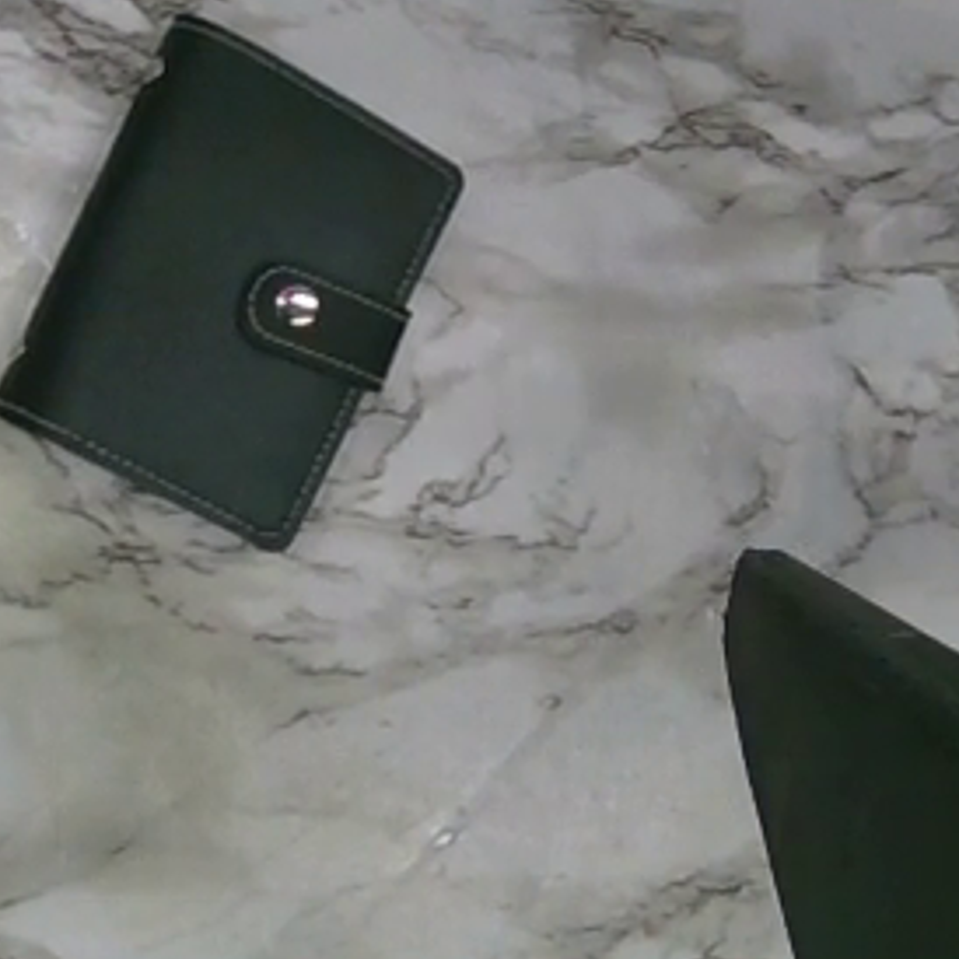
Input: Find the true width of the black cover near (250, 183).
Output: 7.8 centimeters.
